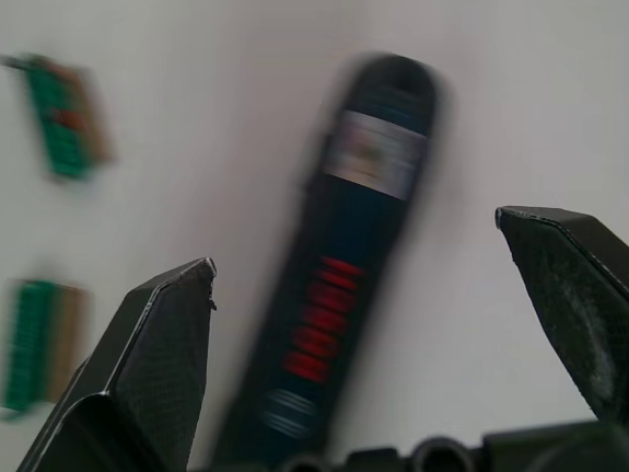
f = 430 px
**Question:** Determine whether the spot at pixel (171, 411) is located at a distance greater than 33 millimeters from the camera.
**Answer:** yes

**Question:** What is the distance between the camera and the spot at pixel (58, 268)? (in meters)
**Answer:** Its depth is about 0.150 meters.

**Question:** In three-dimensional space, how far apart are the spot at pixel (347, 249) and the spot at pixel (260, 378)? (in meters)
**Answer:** Just about 0.048 meters.

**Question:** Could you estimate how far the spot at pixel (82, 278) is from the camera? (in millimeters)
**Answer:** Approximately 150 millimeters.

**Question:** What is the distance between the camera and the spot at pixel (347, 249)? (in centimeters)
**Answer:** Roughly 12.9 centimeters from the viewpoint.

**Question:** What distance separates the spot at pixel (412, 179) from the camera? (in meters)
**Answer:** Roughly 0.129 meters.

